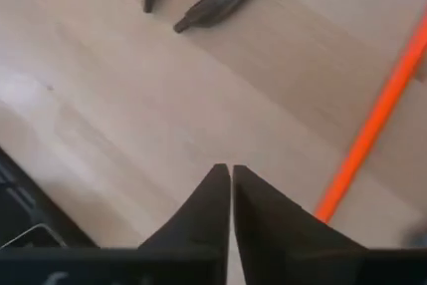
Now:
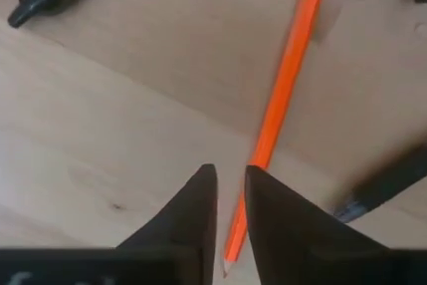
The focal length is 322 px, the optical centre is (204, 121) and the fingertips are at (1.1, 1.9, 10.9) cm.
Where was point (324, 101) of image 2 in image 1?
[418, 135]
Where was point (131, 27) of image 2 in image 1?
[261, 46]
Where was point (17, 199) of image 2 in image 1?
[143, 156]
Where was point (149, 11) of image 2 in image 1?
[278, 35]
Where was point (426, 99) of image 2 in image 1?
out of view
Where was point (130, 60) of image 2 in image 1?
[256, 72]
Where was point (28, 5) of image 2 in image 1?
[190, 18]
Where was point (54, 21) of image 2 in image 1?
[205, 33]
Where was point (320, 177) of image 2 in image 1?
[400, 205]
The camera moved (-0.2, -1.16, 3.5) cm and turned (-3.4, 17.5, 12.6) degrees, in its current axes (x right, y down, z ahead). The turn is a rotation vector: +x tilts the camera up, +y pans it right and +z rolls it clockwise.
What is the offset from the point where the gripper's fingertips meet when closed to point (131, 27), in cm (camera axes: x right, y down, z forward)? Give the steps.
Same point in image 1: (261, 46)
Lens distortion: small
Without the rotation = (261, 46) rotated by (3.4, -17.5, -12.6) degrees = (142, 26)
Parallax in x = 142 - 131 = 11 px
Pixels from centre = 142 - 204 = -62 px
Depth = (focal length × move right - pixels from centre × move ahead) / parallax = (322 × (-0.2) - (-62) × 3.5) / 11 = (-64.4 - (-217)) / 11 = 152.6 / 11 = 13.9 cm
Right of the camera = (x - centre x) × depth / focal length = (131 - 204) × 13.9 / 322 = -3.2 cm
Down from the camera = (y - centre y) × depth / focal length = (27 - 121) × 13.9 / 322 = -4.1 cm
Offset = (right, down, depth) - fingertips = (-3.2, -4.1, 13.9) - (1.1, 1.9, 10.9) = (-4.3, -6.0, 3.0) cm
Between the fingers? no
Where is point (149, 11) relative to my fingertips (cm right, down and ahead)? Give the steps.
Same point in image 1: (278, 35)
Lens distortion: small
Without the rotation = (278, 35) rotated by (3.4, -17.5, -12.6) degrees = (157, 12)
Parallax in x = 157 - 149 = 8 px, too small to triangulate
Depth ≈ 13.1 cm
Right of the camera = (x - centre x) × depth / focal length = (149 - 204) × 13.1 / 322 = -2.2 cm
Down from the camera = (y - centre y) × depth / focal length = (11 - 121) × 13.1 / 322 = -4.5 cm
Offset = (right, down, depth) - fingertips = (-2.2, -4.5, 13.1) - (1.1, 1.9, 10.9) = (-3.3, -6.4, 2.2) cm
Between the fingers? no
